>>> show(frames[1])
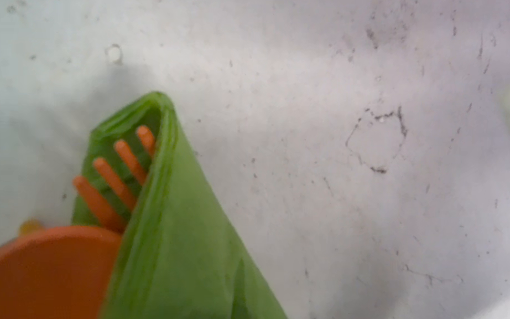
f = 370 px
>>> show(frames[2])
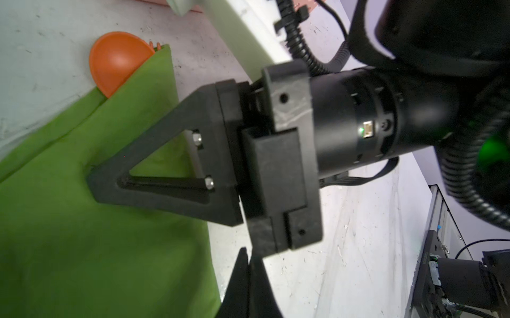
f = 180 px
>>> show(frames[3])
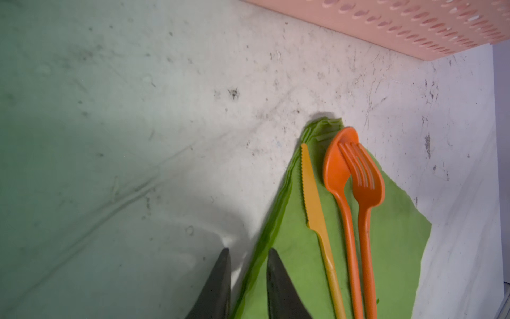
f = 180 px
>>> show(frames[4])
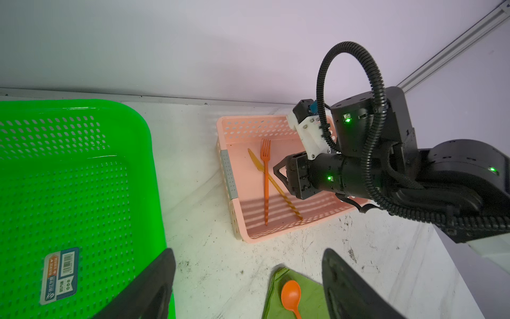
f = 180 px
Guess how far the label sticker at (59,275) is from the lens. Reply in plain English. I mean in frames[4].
It's about 23.5 cm away.
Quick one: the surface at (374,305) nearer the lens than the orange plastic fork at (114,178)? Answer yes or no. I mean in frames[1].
no
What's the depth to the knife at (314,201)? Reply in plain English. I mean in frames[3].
Estimated at 12.1 cm.
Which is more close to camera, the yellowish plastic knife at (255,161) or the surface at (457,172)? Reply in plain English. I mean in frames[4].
Pretty sure it's the surface at (457,172).
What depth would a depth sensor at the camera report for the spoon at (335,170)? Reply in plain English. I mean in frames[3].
Somewhere near 12.4 cm.
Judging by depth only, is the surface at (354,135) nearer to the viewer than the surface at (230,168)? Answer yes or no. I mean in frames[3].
no
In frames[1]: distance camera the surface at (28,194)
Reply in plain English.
The surface at (28,194) sits about 8.3 cm away.
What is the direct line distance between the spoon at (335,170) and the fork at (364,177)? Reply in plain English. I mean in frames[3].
2.0 cm or so.
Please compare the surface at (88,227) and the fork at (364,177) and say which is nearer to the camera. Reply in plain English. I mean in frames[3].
The surface at (88,227) is nearer.
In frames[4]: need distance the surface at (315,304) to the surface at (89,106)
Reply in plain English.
Straight line: 47.1 cm.
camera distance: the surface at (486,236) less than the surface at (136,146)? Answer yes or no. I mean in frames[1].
no
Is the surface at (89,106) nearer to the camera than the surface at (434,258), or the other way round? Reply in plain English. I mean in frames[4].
Looks like the surface at (89,106).
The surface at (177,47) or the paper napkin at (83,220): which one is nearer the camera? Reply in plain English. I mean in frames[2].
The paper napkin at (83,220) is in front.
